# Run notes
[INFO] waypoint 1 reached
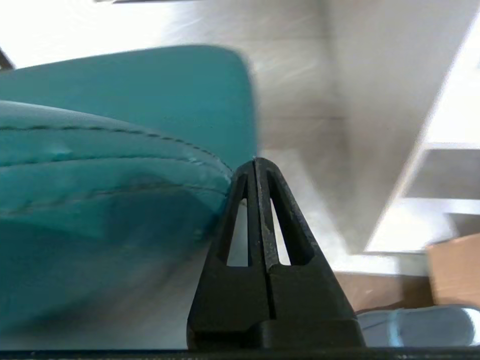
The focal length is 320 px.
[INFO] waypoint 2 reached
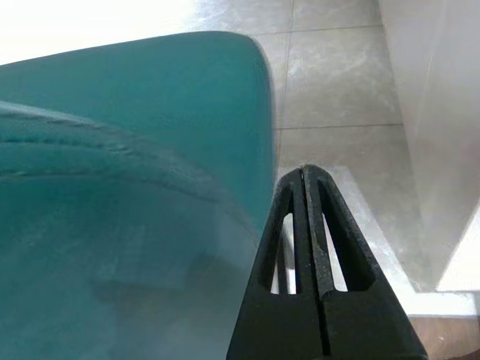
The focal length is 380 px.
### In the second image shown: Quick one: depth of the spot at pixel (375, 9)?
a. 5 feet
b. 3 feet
a. 5 feet

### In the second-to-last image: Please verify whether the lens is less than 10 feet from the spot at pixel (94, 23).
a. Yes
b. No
a. Yes

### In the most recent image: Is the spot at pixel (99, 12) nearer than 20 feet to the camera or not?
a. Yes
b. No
a. Yes

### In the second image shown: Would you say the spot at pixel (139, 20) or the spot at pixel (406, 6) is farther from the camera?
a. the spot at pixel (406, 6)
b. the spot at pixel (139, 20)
b. the spot at pixel (139, 20)

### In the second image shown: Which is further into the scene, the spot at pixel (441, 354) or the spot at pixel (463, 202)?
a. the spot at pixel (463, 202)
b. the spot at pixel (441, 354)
b. the spot at pixel (441, 354)

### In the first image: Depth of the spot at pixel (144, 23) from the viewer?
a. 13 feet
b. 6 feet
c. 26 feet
b. 6 feet

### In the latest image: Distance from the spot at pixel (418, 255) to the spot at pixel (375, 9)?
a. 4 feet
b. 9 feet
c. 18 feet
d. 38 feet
a. 4 feet

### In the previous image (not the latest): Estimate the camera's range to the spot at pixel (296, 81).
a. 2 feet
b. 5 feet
b. 5 feet

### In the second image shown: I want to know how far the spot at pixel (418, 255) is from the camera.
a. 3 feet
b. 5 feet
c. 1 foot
a. 3 feet

